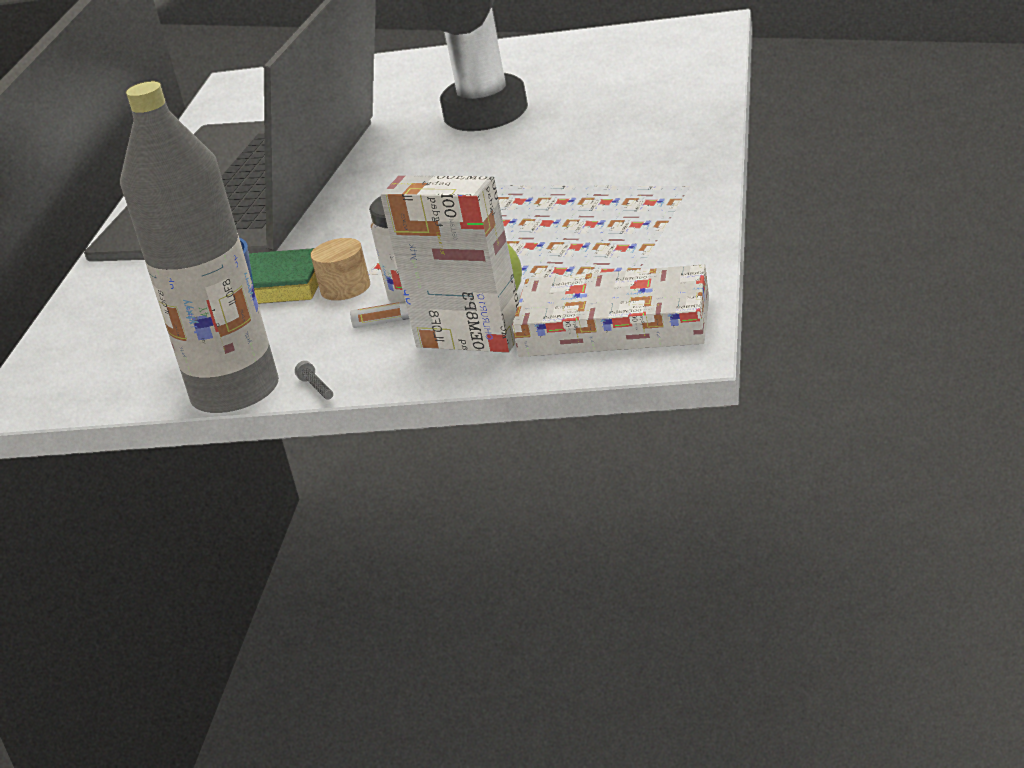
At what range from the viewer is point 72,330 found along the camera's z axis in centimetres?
181.1

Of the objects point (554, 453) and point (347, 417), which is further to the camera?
point (554, 453)

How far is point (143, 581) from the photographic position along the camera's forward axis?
87.04 inches

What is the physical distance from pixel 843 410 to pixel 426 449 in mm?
700

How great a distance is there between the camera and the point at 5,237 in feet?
6.298

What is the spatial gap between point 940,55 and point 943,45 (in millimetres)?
60

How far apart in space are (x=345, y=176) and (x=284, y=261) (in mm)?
259

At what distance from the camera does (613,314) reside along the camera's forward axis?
1567 millimetres

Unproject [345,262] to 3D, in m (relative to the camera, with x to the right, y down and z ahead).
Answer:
(-0.170, -0.124, 1.743)

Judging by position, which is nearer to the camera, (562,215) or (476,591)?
(562,215)

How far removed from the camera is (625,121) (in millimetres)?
2027

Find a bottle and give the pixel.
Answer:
(194, 259)

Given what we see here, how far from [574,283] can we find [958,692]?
0.910 metres

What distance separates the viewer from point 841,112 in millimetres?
3771

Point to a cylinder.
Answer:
(340, 269)

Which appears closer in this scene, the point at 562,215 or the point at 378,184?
the point at 562,215

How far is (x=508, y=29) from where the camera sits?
457.3cm

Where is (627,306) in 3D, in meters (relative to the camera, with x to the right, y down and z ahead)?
(0.107, -0.072, 1.575)

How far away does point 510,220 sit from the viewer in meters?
1.853
